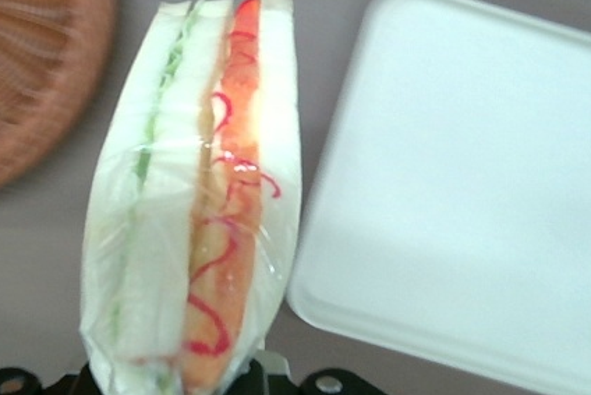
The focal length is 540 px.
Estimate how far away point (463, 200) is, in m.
0.41
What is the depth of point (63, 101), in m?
0.35
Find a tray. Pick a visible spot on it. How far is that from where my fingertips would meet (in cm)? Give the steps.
Where the fingertips would meet: pixel (189, 324), depth ≈ 16.3 cm
Tray: pixel (505, 215), depth ≈ 40.9 cm
Forward = object depth − fingertip depth = 40.9 − 16.3 = 24.6 cm
Right of the fingertips ≈ 22.2 cm
Down from the fingertips ≈ -0.3 cm
Distance = √(forward² + right² + down²) = √(24.6² + 22.2² + (-0.3)²) = 33.1 cm
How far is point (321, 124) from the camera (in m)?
0.41
